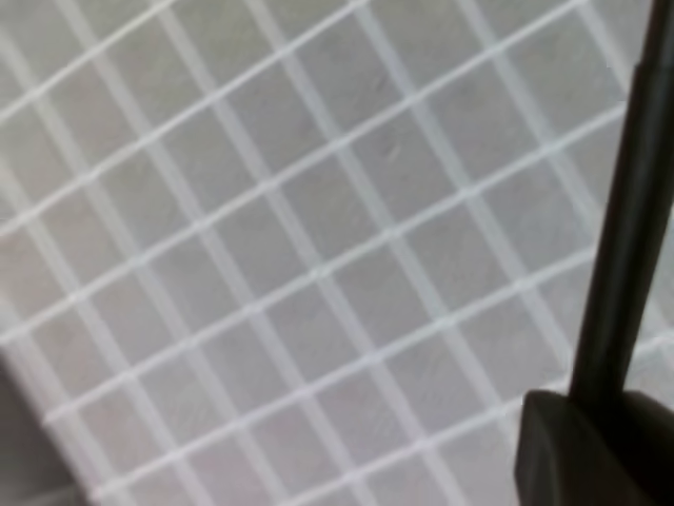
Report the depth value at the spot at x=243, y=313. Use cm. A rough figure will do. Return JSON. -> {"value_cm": 36}
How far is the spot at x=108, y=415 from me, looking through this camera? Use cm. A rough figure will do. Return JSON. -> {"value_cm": 38}
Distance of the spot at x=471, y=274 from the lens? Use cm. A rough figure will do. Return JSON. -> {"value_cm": 33}
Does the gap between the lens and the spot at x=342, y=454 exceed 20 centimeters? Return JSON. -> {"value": true}
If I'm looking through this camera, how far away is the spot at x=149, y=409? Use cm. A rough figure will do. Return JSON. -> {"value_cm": 38}
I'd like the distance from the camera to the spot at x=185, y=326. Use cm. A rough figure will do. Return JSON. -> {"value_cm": 37}
